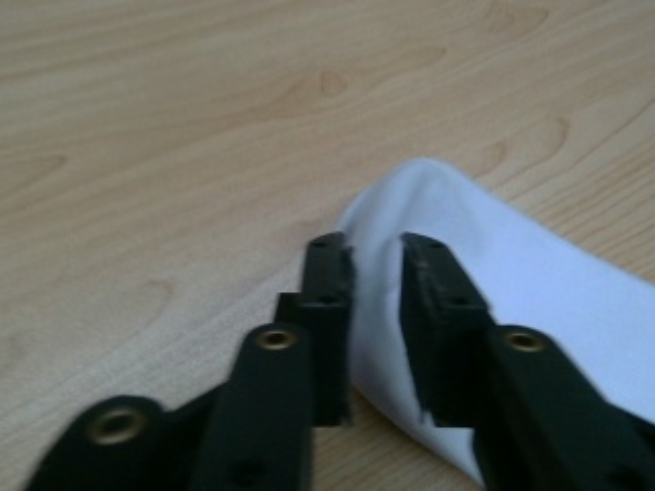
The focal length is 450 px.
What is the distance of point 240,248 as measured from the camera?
0.14 metres

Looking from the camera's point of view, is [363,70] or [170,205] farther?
[363,70]

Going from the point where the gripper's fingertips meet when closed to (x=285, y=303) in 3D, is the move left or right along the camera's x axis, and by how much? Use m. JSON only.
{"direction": "left", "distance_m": 0.018}

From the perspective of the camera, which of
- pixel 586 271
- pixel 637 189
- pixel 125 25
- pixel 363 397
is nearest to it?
pixel 363 397

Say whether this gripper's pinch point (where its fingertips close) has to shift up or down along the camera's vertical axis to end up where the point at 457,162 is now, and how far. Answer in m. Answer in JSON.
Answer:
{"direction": "up", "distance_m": 0.039}

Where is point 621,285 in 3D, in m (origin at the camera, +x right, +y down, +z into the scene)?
(0.091, 0.012, 0.137)

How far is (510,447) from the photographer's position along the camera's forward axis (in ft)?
0.20

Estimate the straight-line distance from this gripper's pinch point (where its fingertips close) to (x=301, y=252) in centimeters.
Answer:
3.7

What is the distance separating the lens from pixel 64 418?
0.12 m

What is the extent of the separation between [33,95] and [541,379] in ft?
0.64

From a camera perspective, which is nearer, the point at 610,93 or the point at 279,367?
the point at 279,367

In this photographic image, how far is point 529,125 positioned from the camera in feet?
0.59

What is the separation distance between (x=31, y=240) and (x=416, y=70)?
6.34 inches

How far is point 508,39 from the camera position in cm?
20.8

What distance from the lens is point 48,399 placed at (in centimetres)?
11.9

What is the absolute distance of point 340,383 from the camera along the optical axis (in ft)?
0.26

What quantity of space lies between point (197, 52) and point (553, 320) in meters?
0.17

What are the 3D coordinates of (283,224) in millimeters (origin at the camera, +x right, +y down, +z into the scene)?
(-15, -7, 150)

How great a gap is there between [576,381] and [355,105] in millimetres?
143

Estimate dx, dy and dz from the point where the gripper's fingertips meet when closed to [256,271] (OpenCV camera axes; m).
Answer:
(-0.033, 0.001, 0.028)

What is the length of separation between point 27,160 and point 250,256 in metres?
0.09

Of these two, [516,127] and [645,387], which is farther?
[516,127]

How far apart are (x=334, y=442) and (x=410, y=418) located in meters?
0.03

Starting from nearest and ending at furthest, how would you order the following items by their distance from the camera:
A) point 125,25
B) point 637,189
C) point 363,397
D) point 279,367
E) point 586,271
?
point 279,367
point 363,397
point 586,271
point 637,189
point 125,25

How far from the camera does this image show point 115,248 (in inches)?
5.57

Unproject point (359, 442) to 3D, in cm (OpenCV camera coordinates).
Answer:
(0.8, 5.3, 11.8)

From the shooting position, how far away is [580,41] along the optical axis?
0.21 metres
